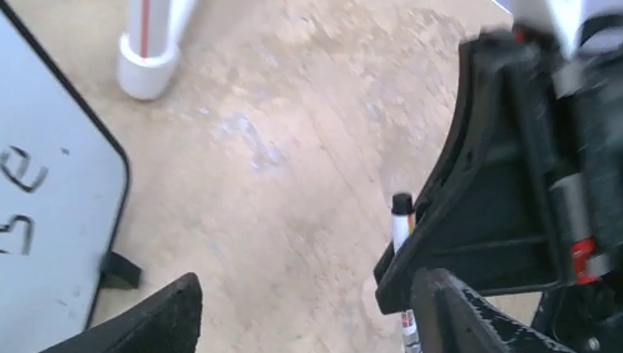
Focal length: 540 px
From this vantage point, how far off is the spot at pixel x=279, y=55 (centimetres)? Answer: 46.8 centimetres
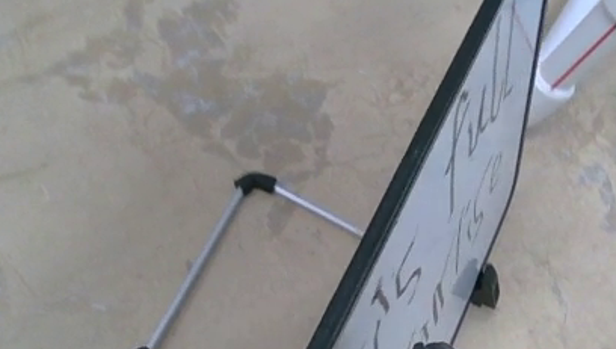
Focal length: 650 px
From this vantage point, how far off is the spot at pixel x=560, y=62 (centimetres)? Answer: 40.7 centimetres
